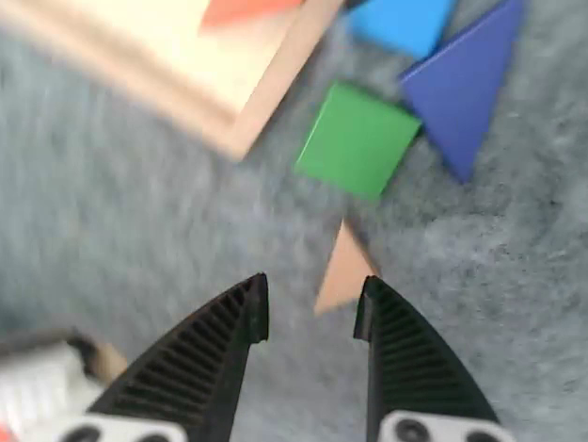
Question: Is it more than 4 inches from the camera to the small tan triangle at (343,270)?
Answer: Yep

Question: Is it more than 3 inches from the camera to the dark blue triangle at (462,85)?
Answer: Yep

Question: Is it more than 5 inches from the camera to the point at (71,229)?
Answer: Yep

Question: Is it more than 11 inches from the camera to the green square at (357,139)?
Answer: Nope

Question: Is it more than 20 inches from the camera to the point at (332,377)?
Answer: Nope

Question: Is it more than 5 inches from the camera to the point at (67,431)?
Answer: Nope

